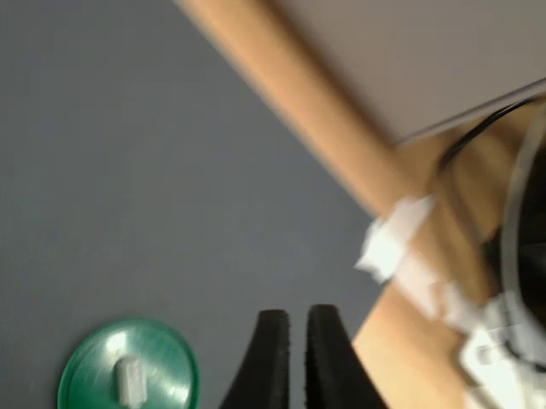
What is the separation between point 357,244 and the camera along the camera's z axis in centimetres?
42.5

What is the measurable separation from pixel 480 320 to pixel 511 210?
10.8 centimetres

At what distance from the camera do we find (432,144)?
1.584ft

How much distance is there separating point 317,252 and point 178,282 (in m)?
0.113

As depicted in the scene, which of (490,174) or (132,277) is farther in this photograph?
(490,174)

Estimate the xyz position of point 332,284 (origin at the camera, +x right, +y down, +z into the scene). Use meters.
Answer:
(0.046, 0.063, 0.407)

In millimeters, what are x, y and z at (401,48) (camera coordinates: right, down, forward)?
(94, -114, 382)

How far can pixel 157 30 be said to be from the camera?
1.269ft

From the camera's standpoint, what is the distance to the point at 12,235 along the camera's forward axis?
0.318m

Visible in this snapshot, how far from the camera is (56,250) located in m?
0.327

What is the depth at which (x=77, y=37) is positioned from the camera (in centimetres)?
36.0

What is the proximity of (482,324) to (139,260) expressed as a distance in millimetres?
305

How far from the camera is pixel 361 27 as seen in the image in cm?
39.4

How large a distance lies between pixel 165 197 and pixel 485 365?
308 mm

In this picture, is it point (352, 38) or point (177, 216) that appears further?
point (352, 38)

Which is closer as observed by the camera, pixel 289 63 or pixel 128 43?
pixel 128 43

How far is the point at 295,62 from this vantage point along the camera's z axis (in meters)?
0.436
